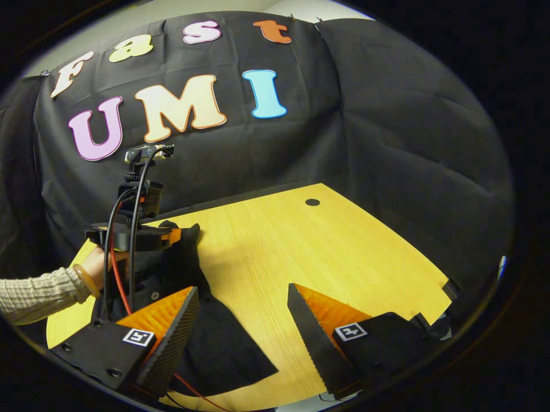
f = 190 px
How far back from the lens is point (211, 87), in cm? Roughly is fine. 63 cm.
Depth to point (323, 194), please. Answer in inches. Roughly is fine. 30 in.
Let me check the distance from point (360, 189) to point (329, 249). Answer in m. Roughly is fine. 0.76 m.
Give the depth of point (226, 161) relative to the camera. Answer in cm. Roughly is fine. 79 cm.
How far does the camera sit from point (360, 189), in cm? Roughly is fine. 106 cm.
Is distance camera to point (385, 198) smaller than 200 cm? Yes.
